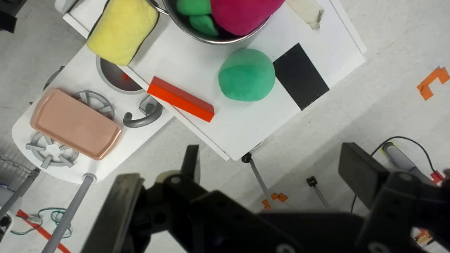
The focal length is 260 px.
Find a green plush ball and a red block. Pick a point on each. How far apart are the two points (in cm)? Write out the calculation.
Green plush ball: pixel (247, 74), depth ≈ 28.9 cm
Red block: pixel (181, 99), depth ≈ 32.6 cm
Offset in the image plane ≈ 8.4 cm
Depth offset = 32.6 - 28.9 = 3.7 cm
Total distance = sqrt(offset in the image plane^2 + depth offset^2) = sqrt(8.4^2 + 3.7^2) = 9.2 cm
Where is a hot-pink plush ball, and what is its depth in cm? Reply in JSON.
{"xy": [242, 15], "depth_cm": 24.4}
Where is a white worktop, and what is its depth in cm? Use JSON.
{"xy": [197, 66], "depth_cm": 33.7}
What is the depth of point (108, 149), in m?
0.780
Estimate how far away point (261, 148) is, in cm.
129.5
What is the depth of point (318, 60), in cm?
34.1
